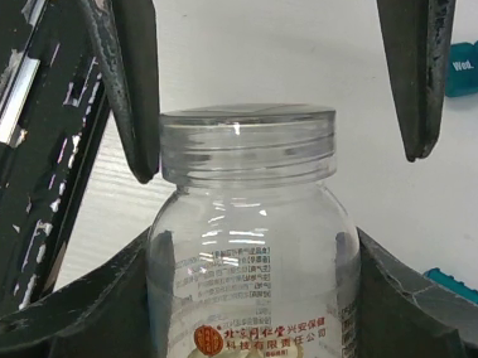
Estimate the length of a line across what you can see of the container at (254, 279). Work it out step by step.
True size ≈ 4.5 cm
Edge pixels: (149, 292), (357, 292)
Size in the image = 357 − 149 = 208 px
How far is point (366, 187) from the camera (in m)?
0.361
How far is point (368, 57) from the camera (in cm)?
39.6
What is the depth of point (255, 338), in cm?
9.3
